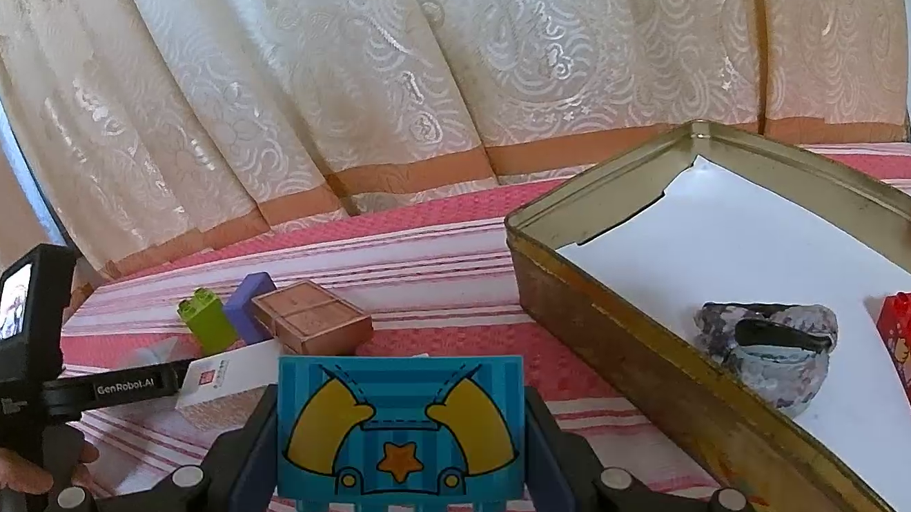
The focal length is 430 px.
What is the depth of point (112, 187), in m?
0.46
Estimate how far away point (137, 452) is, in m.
0.23
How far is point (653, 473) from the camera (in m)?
0.13
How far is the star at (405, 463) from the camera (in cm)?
9.6
